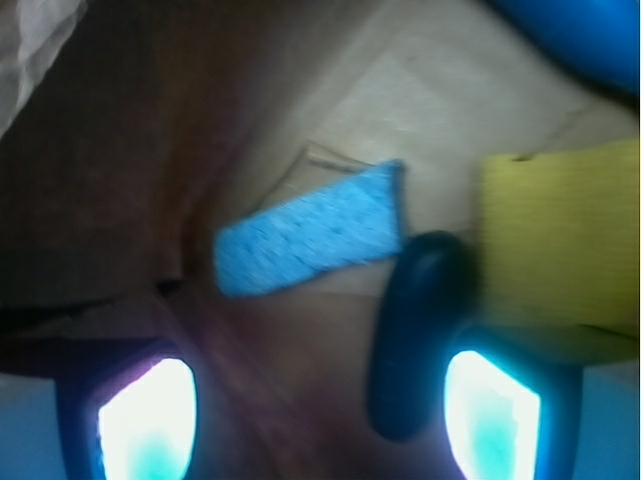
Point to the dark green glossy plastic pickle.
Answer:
(416,330)

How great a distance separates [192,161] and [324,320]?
3.10 inches

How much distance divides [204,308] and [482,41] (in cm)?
14.1

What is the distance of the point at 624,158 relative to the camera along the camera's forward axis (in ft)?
0.276

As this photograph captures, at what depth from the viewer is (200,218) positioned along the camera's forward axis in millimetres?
132

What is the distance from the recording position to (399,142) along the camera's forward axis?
112 mm

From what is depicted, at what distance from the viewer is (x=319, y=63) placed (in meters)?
0.114

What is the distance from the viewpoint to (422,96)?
0.354ft

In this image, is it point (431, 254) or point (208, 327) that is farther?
point (208, 327)

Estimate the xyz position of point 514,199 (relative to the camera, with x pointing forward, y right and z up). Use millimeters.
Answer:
(98, 64, 14)

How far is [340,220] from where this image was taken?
0.332 feet

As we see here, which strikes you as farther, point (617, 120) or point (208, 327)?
point (208, 327)

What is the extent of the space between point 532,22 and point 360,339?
0.118 meters

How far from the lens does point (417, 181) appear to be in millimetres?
112

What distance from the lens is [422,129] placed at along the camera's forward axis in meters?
0.109

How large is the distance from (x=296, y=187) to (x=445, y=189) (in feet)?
0.169

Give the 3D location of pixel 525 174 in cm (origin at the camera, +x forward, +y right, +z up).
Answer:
(9.6, 6.7, 2.1)
